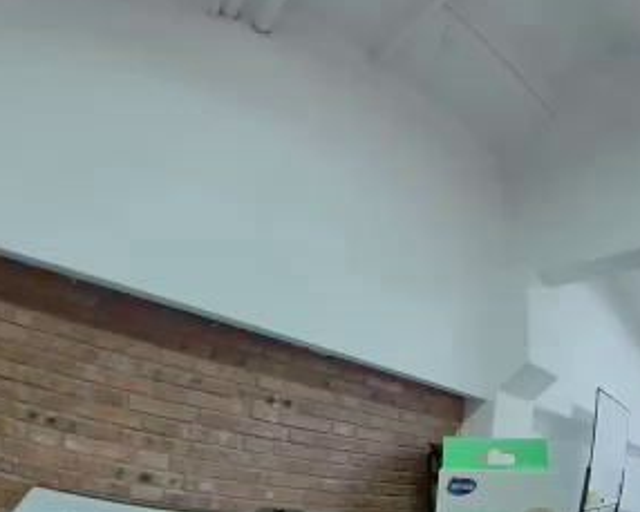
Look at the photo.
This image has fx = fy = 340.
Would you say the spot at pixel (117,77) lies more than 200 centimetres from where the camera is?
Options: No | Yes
No
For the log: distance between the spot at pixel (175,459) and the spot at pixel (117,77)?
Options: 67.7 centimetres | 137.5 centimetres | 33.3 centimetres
137.5 centimetres
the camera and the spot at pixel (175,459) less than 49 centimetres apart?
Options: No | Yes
No
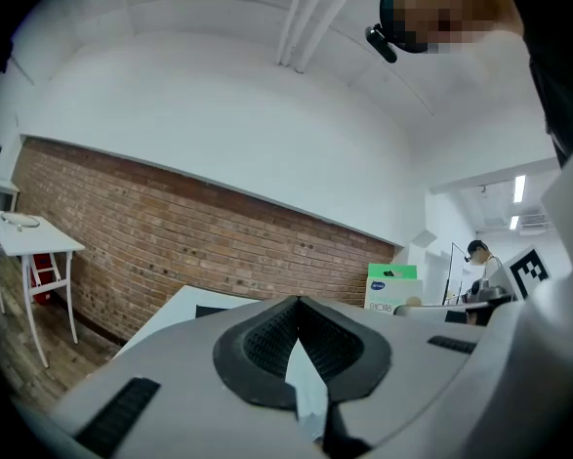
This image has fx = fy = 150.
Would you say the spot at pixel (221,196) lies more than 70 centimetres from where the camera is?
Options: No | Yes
Yes
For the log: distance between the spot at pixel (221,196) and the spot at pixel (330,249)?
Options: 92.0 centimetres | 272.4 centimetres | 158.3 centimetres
92.0 centimetres
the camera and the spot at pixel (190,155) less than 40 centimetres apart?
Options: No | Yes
No
